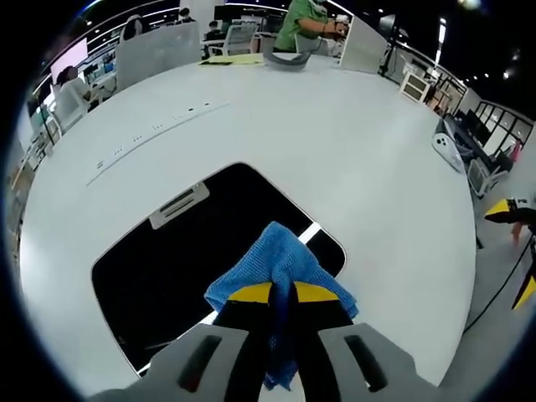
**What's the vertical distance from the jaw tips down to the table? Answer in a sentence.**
The tips are 0.7 inches up.

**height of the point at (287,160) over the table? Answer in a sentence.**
Its height is 0.0 inches.

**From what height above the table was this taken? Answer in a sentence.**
It's 5.9 inches up.

